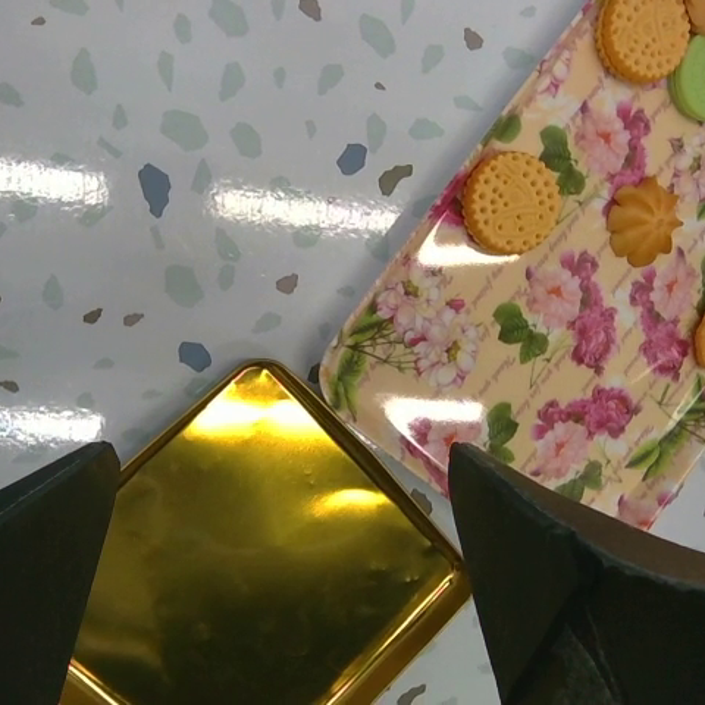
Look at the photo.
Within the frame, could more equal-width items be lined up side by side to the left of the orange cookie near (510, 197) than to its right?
Yes.
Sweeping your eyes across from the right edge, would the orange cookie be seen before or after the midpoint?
Before.
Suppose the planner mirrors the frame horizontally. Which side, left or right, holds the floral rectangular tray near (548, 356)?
Left.
